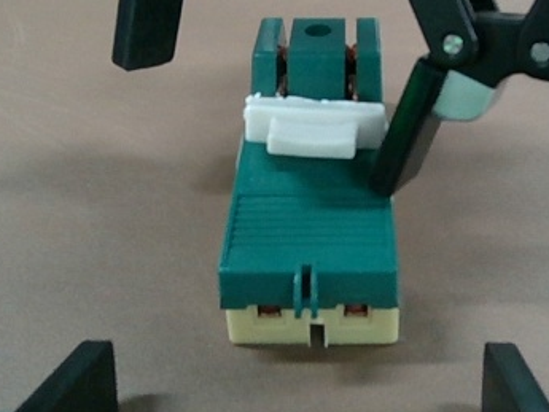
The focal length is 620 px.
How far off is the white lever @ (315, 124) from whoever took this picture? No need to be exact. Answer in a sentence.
It's about 16 cm away.
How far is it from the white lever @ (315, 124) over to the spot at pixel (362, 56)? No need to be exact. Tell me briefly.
Around 4 cm.
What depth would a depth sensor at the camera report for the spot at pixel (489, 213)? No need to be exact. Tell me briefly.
Depth: 20 cm.
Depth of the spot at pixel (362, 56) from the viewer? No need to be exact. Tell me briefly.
Depth: 19 cm.
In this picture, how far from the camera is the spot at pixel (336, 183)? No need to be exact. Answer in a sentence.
That's 17 cm.
